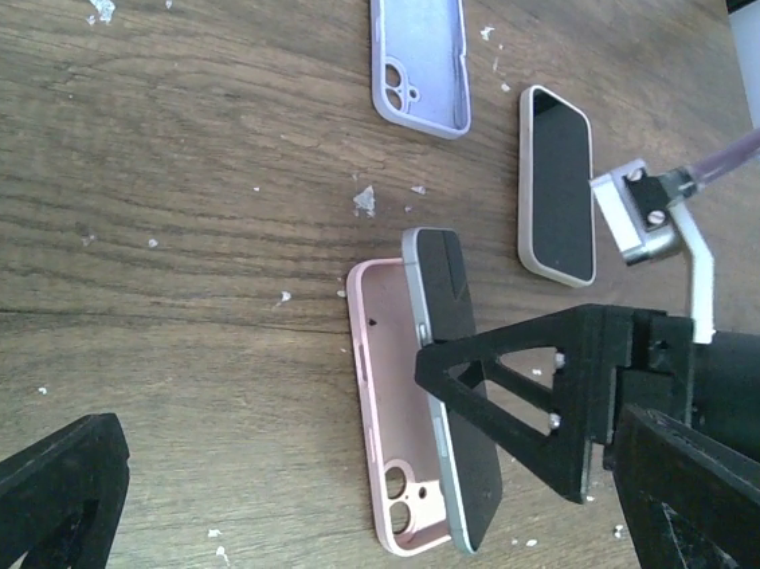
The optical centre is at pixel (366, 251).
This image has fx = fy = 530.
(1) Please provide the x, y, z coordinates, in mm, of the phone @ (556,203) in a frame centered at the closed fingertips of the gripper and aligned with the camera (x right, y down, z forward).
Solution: (140, -71, 294)
